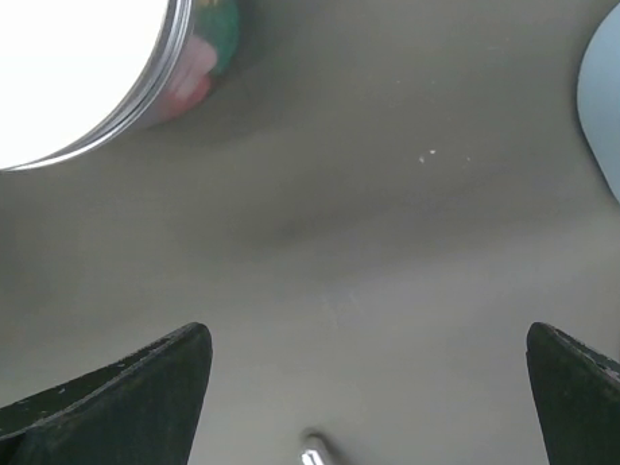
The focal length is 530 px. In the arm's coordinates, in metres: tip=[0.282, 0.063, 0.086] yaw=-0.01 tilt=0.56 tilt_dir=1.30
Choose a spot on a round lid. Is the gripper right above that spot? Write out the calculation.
Round lid: at (59, 18)
Spot straight below the gripper: (341, 255)
Gap right in the image ≈ -0.058 m
Gap up in the image ≈ 0.078 m
Image right, in the arm's axes = (cos(yaw), sin(yaw)) = (cos(-0.01), sin(-0.01)) = (1.000, -0.010)
Image up, in the arm's axes = (-sin(yaw), cos(yaw)) = (0.010, 1.000)
Move = gap right × image right + gap up × image up = -0.058 × (1.000, -0.010) + 0.078 × (0.010, 1.000) = (-0.057, 0.079) m
Goal = tip + move = (0.282, 0.063) + (-0.057, 0.079) = (0.225, 0.142) m
Length of the move = √((-0.057)² + 0.079²) = 0.097 m
Lined up (within 0.02 m)? 0.097 ≥ 0.02, so no
